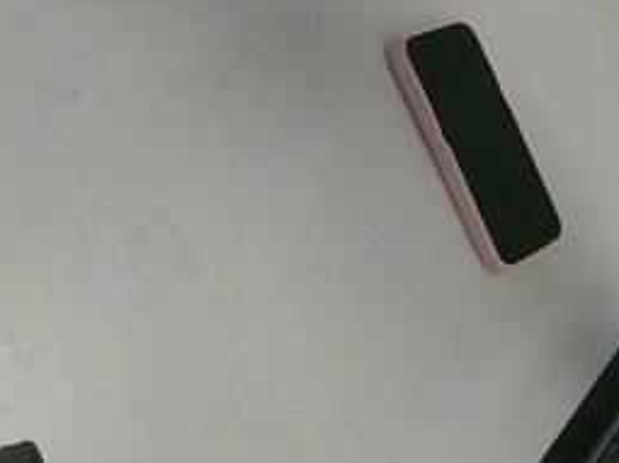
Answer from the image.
Input: Looking at this photo, what's the depth of the phone at (440,69)? Use a full sentence.
Output: In this image, the depth of the phone at (440,69) is roughly 21.9 inches.
